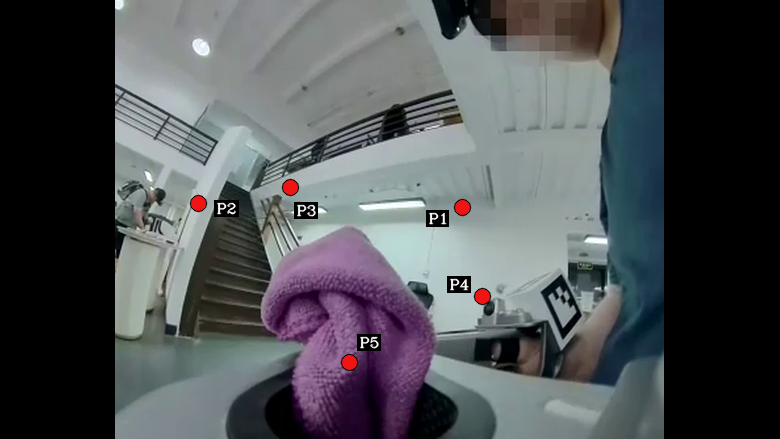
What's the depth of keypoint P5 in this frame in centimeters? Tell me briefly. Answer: Around 6 cm.
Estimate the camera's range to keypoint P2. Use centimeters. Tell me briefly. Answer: Roughly 146 cm.
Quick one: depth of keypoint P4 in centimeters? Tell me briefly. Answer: Maybe 243 cm.
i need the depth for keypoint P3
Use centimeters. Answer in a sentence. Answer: The depth is 362 cm.
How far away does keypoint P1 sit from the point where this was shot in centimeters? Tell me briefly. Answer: Depth: 316 cm.
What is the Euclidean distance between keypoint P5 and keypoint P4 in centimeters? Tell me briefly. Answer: Close to 285 cm.
